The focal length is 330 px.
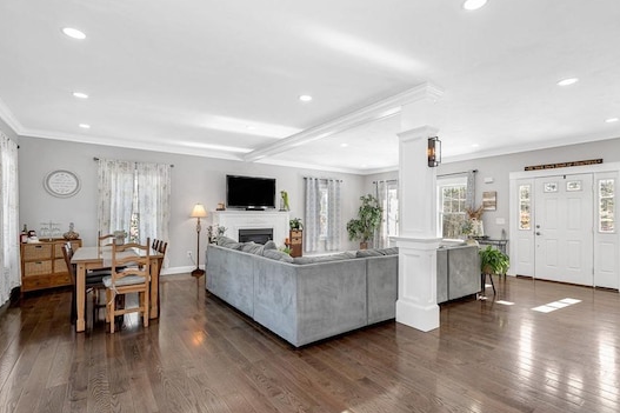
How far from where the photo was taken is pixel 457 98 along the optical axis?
3976mm

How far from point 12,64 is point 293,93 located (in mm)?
2705

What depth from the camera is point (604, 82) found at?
343 centimetres

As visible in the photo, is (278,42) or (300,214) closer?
(278,42)

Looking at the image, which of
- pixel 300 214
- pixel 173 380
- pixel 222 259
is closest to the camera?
pixel 173 380

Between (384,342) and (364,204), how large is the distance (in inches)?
278

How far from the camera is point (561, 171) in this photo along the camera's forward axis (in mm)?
5976

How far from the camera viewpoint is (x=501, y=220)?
6.82 metres

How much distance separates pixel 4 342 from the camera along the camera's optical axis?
129 inches

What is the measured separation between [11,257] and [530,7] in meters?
6.58

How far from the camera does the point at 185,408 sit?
2163 millimetres

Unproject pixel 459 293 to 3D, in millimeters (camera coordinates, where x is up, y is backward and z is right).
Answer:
(-1285, -4762, 2206)

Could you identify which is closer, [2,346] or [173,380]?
[173,380]

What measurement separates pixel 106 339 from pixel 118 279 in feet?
2.11

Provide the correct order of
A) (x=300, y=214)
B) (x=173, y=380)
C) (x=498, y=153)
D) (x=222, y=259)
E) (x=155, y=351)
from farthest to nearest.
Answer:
(x=300, y=214)
(x=498, y=153)
(x=222, y=259)
(x=155, y=351)
(x=173, y=380)

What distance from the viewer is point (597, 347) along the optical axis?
10.00 feet

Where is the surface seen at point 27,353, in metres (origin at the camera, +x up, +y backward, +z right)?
(-1.33, -3.04, -2.53)

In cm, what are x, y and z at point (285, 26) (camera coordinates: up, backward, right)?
(134, -251, -18)

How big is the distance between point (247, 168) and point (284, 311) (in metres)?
5.41

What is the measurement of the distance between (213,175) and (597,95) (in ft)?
22.3

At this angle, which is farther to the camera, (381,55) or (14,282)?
(14,282)

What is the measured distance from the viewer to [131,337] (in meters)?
3.44

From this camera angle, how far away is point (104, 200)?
6.32 m
